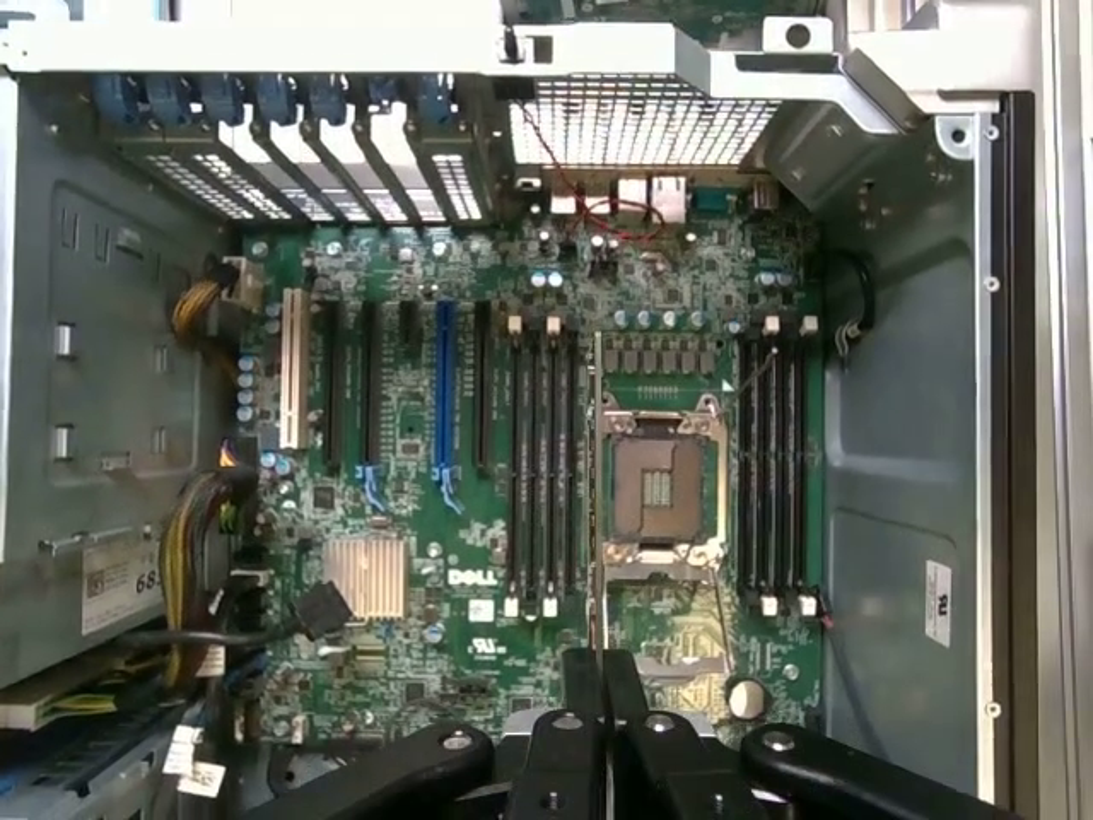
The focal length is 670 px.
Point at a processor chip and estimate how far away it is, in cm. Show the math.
Position in the image: (658, 470)
Opposite edges: (657, 438), (657, 544)
Apparent size = 544 - 438 = 106 px
True size ≈ 5.8 cm
Depth = focal length * true size / apparent size = 670 * 5.8 / 106 = 36.7 cm
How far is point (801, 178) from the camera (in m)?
0.304
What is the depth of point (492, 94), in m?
0.254
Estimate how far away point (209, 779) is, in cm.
31.3
